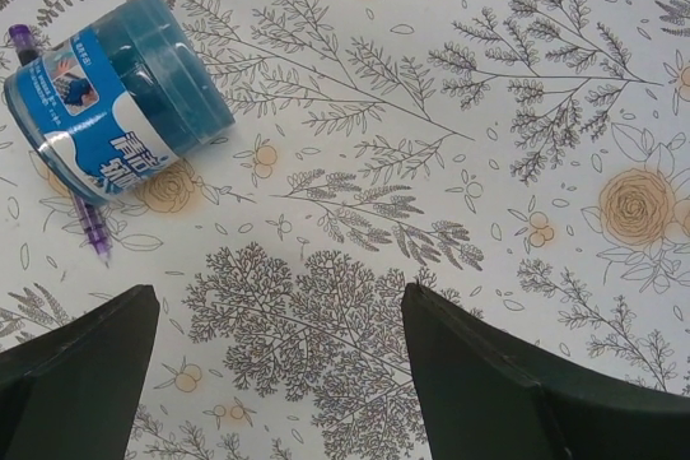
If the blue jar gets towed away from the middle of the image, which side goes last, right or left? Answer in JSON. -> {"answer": "right"}
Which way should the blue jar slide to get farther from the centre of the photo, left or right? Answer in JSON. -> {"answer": "left"}
